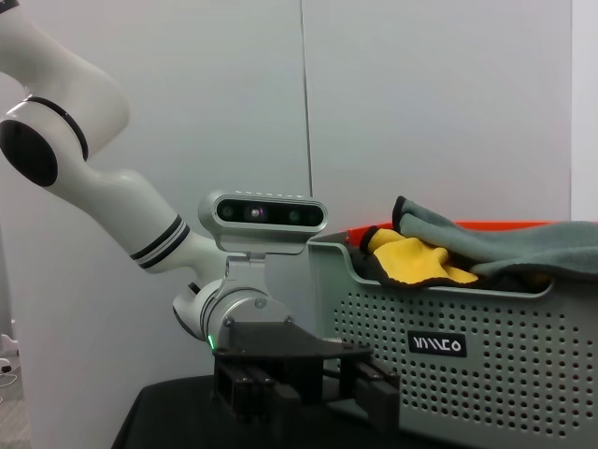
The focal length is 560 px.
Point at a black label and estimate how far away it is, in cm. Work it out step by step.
Pixel: (436, 343)
Edge pixels: (409, 342), (466, 345)
Size in pixels = √((466 − 409)² + (345 − 342)²) = 57 px
Actual size ≈ 5.4 cm
Depth = focal length × actual size ÷ size in pixels = 560 × 5.4 ÷ 57 = 53.1 cm
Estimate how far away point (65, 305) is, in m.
0.73
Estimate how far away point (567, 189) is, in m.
0.84
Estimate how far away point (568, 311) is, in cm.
46.2
